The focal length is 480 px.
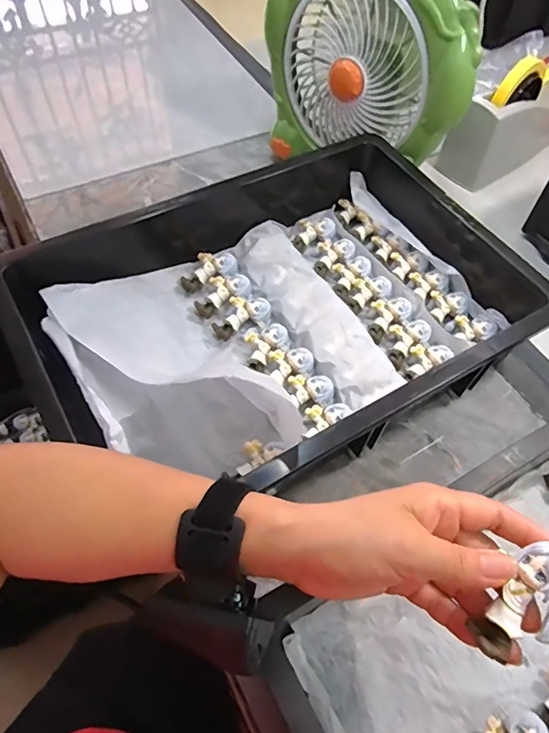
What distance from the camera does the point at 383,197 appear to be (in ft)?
1.86

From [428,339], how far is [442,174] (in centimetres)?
31.1

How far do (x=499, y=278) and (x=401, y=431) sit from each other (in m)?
0.23

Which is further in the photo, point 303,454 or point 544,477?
point 544,477

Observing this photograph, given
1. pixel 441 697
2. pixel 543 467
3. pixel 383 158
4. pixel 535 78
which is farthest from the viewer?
pixel 535 78

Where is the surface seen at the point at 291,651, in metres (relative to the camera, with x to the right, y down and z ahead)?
(0.013, 0.205, 0.338)

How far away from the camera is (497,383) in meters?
0.49

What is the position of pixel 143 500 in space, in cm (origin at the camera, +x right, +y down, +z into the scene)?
(-7.5, 7.7, 27.6)

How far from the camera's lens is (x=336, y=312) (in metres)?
0.48

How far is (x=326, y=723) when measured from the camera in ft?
1.00

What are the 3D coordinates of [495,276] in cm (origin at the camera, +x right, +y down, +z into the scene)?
(25.1, -10.1, 54.5)

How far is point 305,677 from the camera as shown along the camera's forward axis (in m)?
0.33

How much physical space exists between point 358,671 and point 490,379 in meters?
0.30

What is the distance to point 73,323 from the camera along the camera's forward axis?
45.7cm

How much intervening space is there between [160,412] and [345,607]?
0.21 meters

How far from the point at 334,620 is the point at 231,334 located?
282mm

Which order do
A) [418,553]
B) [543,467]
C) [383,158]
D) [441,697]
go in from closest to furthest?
[418,553], [441,697], [543,467], [383,158]

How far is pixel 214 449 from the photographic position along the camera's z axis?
0.44 metres

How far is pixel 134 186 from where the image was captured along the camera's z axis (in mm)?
686

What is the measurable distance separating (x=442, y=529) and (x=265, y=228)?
0.40 m

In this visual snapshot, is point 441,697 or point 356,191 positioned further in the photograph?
point 356,191

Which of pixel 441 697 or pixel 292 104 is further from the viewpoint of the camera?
pixel 292 104

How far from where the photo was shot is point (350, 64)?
0.52 m
